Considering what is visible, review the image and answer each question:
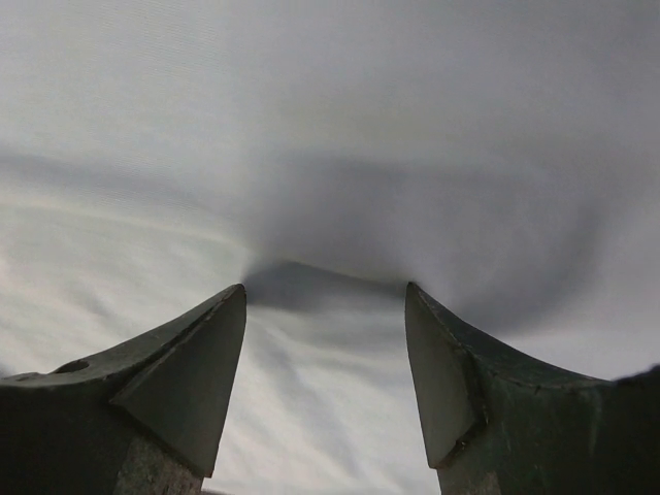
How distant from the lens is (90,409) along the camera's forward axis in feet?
0.19

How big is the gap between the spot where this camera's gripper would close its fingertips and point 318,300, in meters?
0.01

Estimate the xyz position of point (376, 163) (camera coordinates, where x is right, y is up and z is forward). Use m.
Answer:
(0.012, 0.026, 0.128)

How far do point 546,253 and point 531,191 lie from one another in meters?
0.03

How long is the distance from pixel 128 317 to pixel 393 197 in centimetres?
12.8

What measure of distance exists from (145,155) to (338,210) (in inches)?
2.63

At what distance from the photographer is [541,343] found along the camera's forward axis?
0.530 ft

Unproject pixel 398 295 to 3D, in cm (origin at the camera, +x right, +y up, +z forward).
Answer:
(2.3, -1.9, 15.5)

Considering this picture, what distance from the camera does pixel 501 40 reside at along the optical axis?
106 mm

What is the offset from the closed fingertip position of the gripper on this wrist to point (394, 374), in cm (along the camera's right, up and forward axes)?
(3.0, -3.9, 3.1)

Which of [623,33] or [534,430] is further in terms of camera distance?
[623,33]

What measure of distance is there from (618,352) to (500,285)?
2.38 inches

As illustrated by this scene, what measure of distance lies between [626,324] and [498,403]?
0.408 ft

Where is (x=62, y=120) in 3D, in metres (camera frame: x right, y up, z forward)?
(-0.090, 0.041, 0.130)

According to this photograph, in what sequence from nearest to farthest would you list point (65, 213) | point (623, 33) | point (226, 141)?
point (623, 33) < point (226, 141) < point (65, 213)

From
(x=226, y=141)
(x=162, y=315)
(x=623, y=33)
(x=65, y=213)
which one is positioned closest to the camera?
(x=623, y=33)

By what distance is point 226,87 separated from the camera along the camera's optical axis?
0.12 m

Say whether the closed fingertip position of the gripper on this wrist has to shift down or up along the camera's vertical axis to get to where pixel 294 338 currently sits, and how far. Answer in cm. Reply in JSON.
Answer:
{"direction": "down", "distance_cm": 2.2}

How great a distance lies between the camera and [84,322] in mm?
182

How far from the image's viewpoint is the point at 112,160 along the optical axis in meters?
0.14

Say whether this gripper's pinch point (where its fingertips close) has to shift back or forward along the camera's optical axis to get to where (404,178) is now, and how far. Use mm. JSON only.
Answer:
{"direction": "back", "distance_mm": 20}

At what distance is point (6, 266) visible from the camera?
0.551ft

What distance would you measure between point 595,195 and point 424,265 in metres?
0.06

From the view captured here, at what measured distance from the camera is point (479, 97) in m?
0.11

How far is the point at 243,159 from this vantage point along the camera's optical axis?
5.18 inches

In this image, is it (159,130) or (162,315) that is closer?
(159,130)

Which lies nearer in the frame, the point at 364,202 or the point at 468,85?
the point at 468,85
